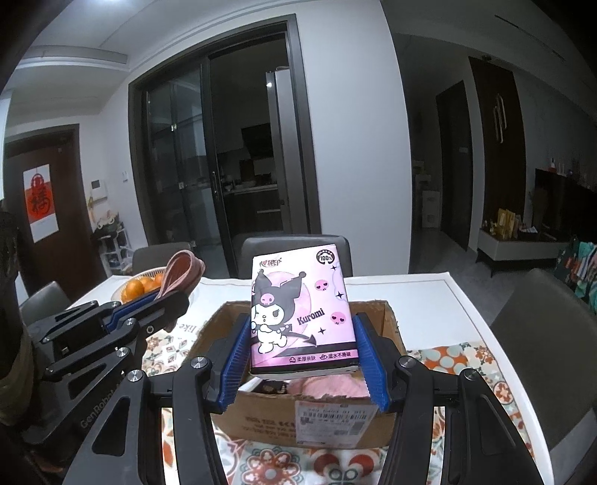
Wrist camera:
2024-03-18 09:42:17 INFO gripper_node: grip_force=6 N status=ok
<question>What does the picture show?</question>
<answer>Black robotic grippers hold a pink cartoon-decorated pack above a cardboard box on a white dining table, with chairs and a dark-framed sliding door behind.</answer>
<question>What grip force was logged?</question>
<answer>6 N</answer>
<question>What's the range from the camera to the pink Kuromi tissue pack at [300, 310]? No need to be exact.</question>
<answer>11 cm</answer>
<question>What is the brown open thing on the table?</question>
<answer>It is an open cardboard box.</answer>
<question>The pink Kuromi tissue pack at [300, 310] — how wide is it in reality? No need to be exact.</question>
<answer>5 cm</answer>
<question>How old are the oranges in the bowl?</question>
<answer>I can't tell how old the oranges are from a photo.</answer>
